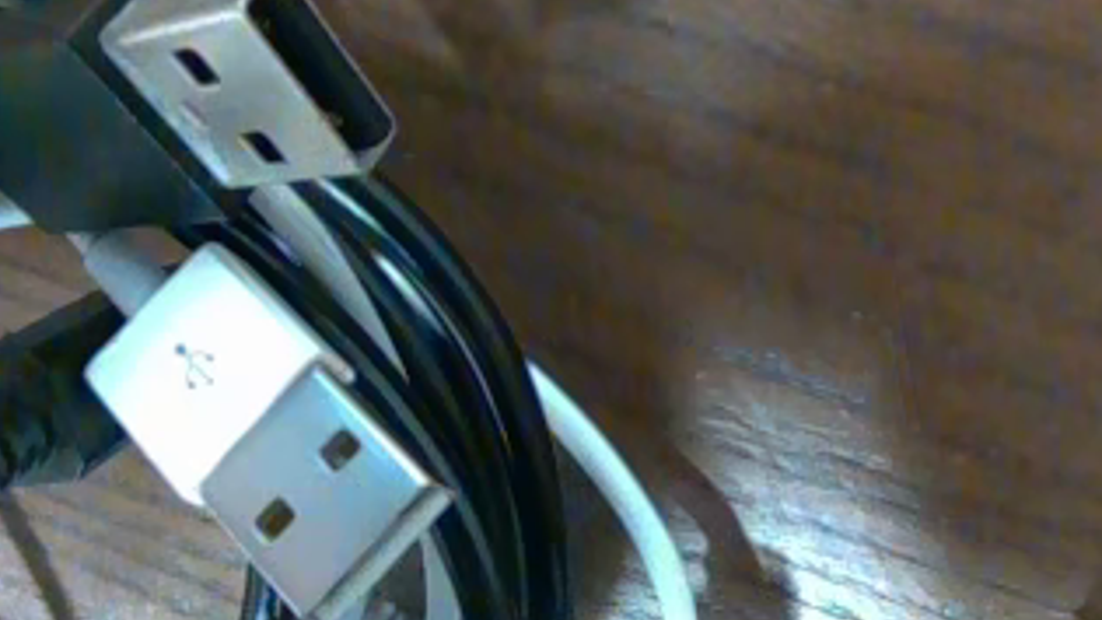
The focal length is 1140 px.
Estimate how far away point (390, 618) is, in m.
0.108
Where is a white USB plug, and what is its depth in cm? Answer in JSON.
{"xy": [222, 383], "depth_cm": 8.0}
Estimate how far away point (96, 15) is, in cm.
7.5
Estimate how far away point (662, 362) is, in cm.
9.5
